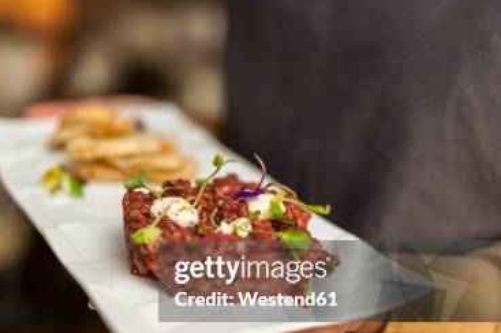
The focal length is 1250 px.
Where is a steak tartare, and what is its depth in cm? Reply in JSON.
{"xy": [219, 228], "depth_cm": 67.3}
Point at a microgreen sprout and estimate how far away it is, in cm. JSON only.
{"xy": [210, 178], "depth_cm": 75.4}
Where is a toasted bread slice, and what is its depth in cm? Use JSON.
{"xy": [134, 167], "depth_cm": 83.0}
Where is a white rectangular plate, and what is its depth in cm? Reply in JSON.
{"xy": [104, 234], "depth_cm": 72.6}
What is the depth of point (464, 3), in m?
0.796
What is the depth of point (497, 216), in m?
0.782
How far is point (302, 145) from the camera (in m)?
0.883
